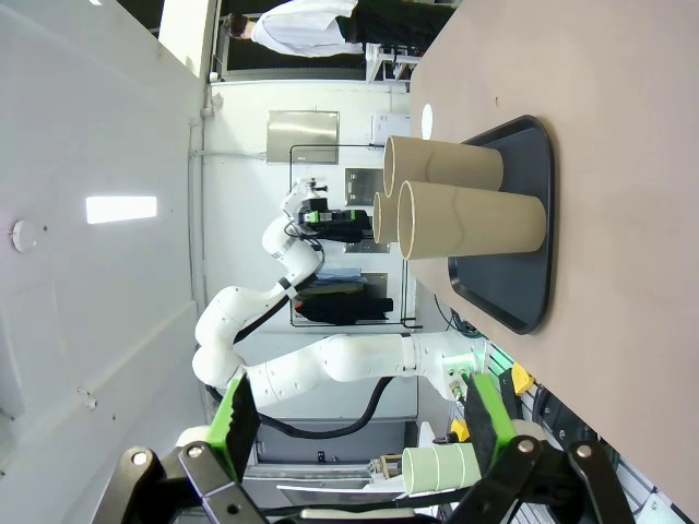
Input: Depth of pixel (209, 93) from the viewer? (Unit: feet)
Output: 13.2
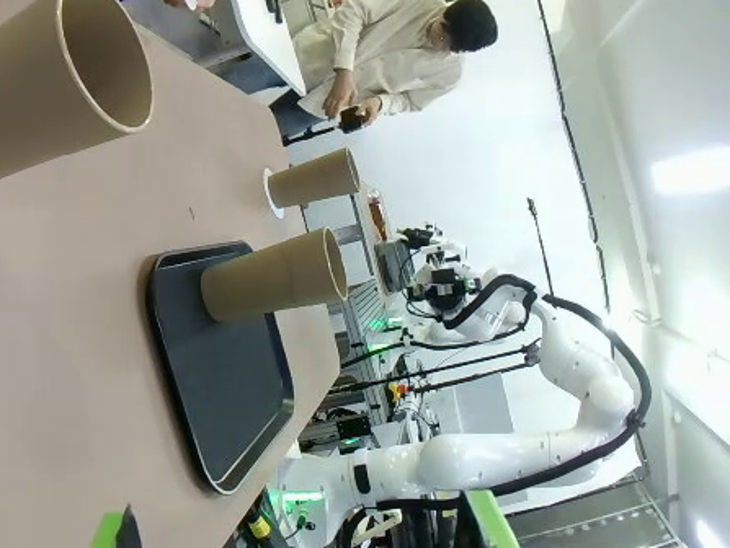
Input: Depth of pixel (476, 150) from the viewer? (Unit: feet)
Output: 11.3
